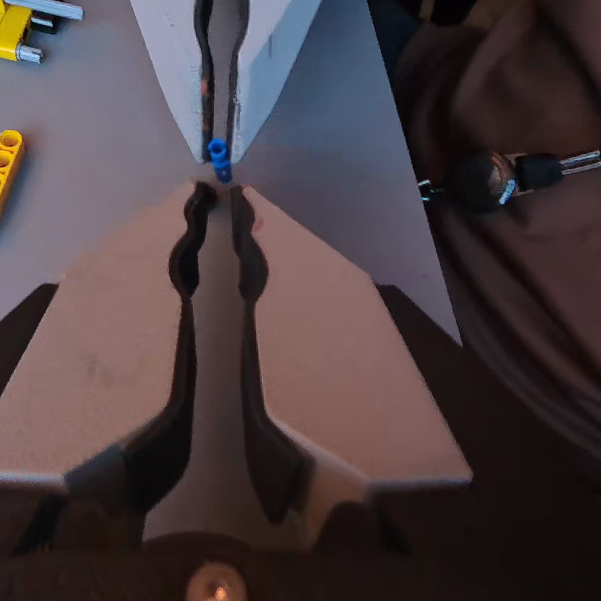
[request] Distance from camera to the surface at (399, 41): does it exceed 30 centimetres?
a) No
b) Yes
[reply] b) Yes
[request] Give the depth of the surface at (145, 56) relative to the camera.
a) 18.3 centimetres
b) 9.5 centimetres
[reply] a) 18.3 centimetres
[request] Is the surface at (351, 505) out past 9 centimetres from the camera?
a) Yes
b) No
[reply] b) No
